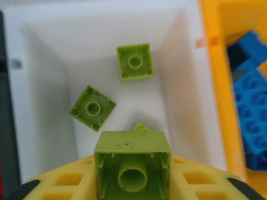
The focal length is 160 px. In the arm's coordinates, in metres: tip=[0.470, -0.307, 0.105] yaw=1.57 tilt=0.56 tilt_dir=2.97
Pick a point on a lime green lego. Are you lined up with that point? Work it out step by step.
Lime green lego: pixel (133, 160)
Going straight down, the gripper lands at: (132, 162)
Offset right in the picture ≈ -0.002 m
Offset up in the picture ≈ 0.006 m
Picture right, in the arm's axes = (cos(yaw), sin(yaw)) = (cos(1.57), sin(1.57)) = (0.001, 1.000)
Picture up, in the arm's axes = (-sin(yaw), cos(yaw)) = (-1.000, 0.001)
Move = offset right × picture right + offset up × picture up = -0.002 × (0.001, 1.000) + 0.006 × (-1.000, 0.001) = (-0.006, -0.002) m
Target = tip + move = (0.470, -0.307) + (-0.006, -0.002) = (0.464, -0.309) m
Distance to move = √((-0.006)² + (-0.002)²) = 0.006 m
Lined up (within 0.02 m)? 0.006 < 0.02, so yes
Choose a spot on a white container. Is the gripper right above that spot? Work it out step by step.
White container: pixel (50, 104)
Going straight down, the gripper lands at: (132, 162)
Offset right in the picture ≈ -0.058 m
Offset up in the picture ≈ 0.035 m
Picture right, in the arm's axes = (cos(yaw), sin(yaw)) = (cos(1.57), sin(1.57)) = (0.001, 1.000)
Picture up, in the arm's axes = (-sin(yaw), cos(yaw)) = (-1.000, 0.001)
Move = offset right × picture right + offset up × picture up = -0.058 × (0.001, 1.000) + 0.035 × (-1.000, 0.001) = (-0.035, -0.058) m
Target = tip + move = (0.470, -0.307) + (-0.035, -0.058) = (0.435, -0.365) m
Distance to move = √((-0.035)² + (-0.058)²) = 0.068 m
Lined up (within 0.02 m)? 0.068 ≥ 0.02, so no
